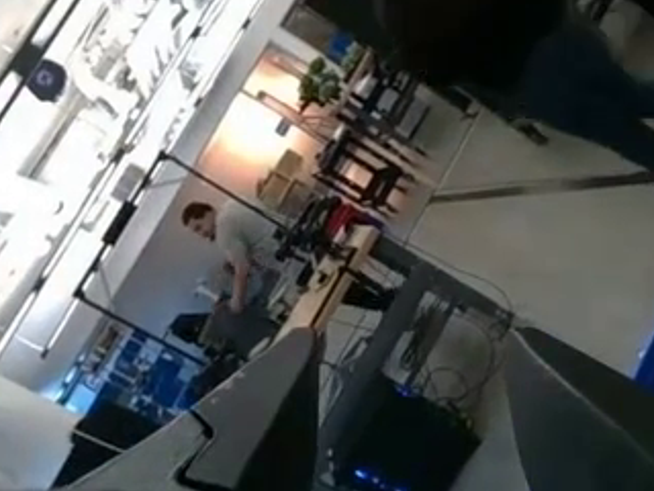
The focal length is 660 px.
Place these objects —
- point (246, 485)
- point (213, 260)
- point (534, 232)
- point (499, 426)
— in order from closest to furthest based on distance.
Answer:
point (246, 485)
point (499, 426)
point (534, 232)
point (213, 260)

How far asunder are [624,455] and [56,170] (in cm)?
510.1

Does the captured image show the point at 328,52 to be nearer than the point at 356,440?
No

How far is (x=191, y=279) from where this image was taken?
180.63 inches

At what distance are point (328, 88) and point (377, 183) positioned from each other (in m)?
0.809

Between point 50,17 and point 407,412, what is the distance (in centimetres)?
328.0

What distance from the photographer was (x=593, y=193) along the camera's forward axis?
124.63 inches

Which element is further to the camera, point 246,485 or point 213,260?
point 213,260

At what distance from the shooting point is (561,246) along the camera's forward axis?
125.52 inches

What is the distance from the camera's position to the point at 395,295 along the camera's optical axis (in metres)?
2.993

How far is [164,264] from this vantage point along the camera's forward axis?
14.999 ft

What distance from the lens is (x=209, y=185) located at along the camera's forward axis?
15.617 ft

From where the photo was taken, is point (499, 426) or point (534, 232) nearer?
point (499, 426)

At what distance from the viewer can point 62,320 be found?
15.460 feet

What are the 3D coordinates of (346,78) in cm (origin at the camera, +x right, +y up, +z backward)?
(15.4, 126.9, -505.0)

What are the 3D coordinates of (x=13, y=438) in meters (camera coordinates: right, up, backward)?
(-1.995, -1.233, -4.319)

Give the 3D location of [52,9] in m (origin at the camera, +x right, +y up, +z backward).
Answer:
(-1.702, 1.467, -4.201)

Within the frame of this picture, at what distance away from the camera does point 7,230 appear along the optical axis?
467.9 cm

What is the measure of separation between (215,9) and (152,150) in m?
1.152

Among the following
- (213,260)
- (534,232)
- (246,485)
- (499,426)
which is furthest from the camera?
(213,260)

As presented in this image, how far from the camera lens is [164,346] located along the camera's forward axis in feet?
14.701

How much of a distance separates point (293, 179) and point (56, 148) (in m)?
1.674
